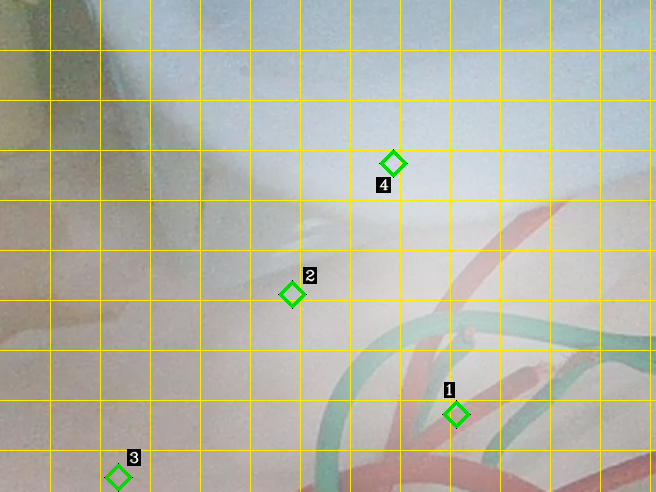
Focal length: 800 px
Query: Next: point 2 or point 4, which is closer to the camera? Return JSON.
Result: {"value": "point 4"}
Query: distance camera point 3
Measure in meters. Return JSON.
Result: {"value_m": 0.121}
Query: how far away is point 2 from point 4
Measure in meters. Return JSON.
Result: {"value_m": 0.086}
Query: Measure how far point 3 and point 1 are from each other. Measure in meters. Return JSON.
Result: {"value_m": 0.053}
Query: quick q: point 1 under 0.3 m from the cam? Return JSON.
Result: {"value": true}
